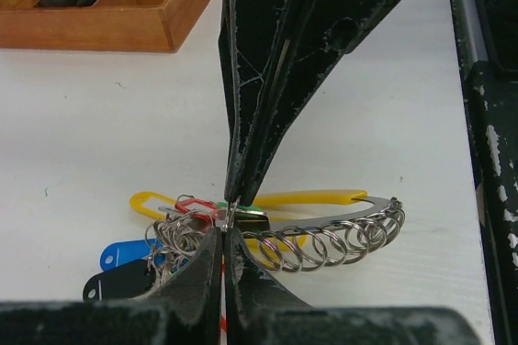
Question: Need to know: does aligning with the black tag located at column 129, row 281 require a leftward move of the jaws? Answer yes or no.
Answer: yes

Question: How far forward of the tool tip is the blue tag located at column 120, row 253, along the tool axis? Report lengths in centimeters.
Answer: 3.6 centimeters

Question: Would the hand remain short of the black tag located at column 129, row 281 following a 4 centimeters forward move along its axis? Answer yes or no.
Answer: no

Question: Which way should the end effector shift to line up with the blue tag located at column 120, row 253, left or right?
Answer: left

